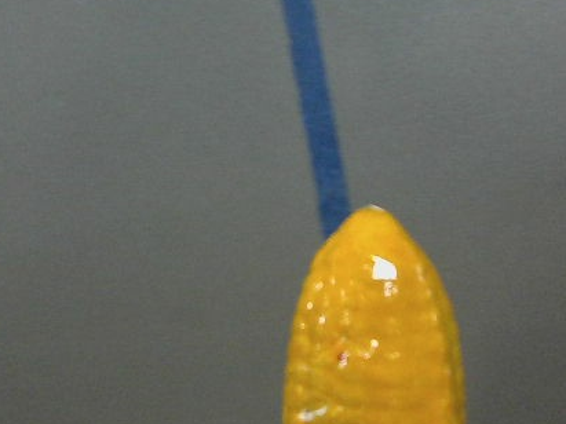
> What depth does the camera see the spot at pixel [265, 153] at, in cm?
roughly 20.1 cm
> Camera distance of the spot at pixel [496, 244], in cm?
roughly 18.9 cm
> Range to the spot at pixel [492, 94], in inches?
roughly 7.4 in
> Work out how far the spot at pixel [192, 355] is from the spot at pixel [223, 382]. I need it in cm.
roughly 1.3 cm
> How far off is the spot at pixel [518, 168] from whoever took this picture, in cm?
roughly 18.8 cm
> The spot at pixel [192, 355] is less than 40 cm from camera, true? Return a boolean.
true
